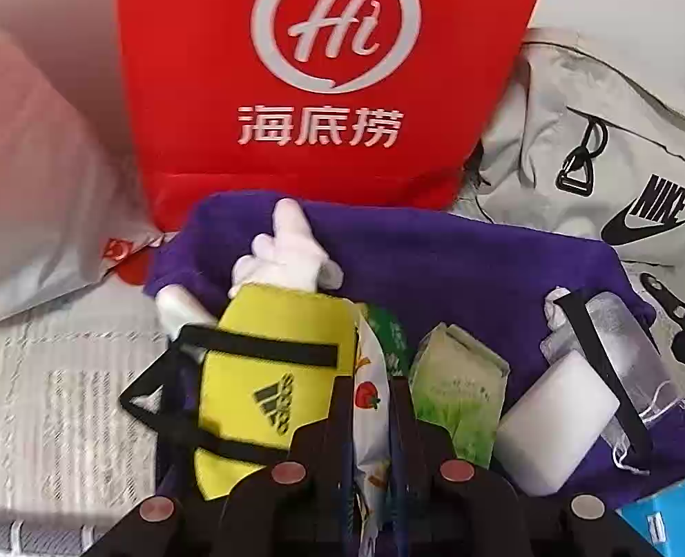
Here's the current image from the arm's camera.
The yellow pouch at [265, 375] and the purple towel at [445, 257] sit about 17.1 centimetres from each other.
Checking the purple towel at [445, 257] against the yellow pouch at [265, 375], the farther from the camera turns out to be the purple towel.
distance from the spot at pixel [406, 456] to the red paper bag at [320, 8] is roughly 19.6 centimetres
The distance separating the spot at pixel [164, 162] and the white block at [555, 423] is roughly 27.7 centimetres.
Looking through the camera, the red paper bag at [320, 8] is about 17.8 centimetres away.
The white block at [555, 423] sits 20.5 centimetres from the camera.
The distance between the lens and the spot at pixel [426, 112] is 24.2 centimetres.
